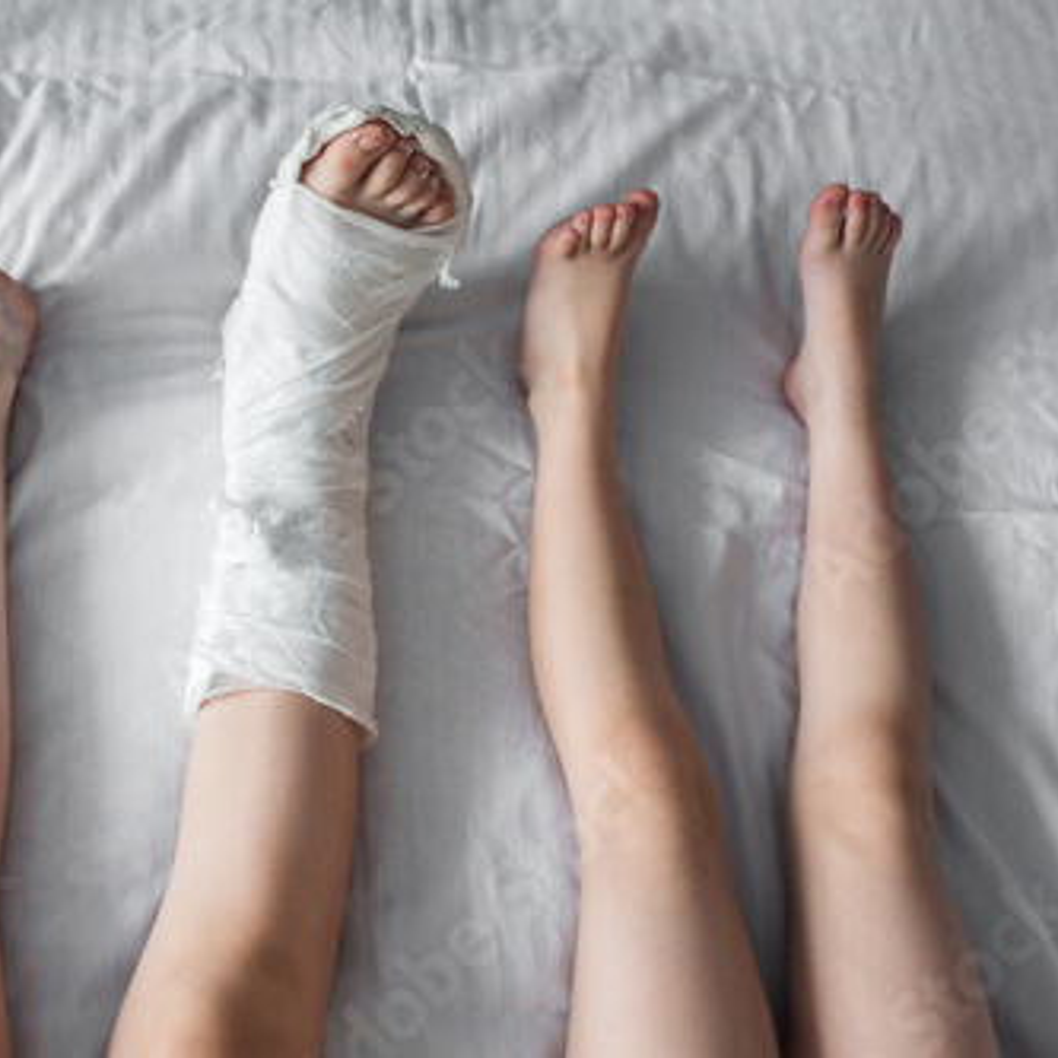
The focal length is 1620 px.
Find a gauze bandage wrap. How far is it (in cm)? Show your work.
Location: (309, 433)
Opposite edges: (271, 687), (360, 109)
Span in pixels = sqrt((360 - 271)**2 + (687 - 109)**2) = 585 px
True span ~ 26.0 cm
Depth = focal length * true span / span in pixels = 1620 * 26.0 / 585 = 72.0 cm
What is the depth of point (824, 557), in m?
0.736
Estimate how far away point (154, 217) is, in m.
0.790
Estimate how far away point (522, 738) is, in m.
0.710
